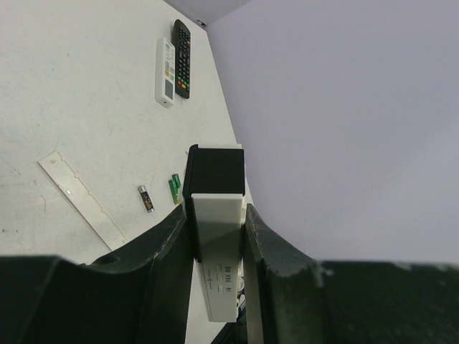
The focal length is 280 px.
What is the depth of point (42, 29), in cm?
34.8
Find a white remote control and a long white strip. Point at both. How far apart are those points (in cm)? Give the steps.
White remote control: pixel (165, 82), depth ≈ 52.6 cm
Long white strip: pixel (54, 165), depth ≈ 31.9 cm
Offset across the image ≈ 18.0 cm
Depth offset = 52.6 − 31.9 = 20.7 cm
Straight-line distance = √(offset across the image² + depth offset²) = √(18.0² + 20.7²) = 27.4 cm
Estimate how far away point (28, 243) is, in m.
0.28
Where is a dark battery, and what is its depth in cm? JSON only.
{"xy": [145, 197], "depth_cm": 42.7}
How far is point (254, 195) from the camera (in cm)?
82.5
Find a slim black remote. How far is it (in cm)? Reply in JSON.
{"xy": [181, 32], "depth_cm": 62.1}
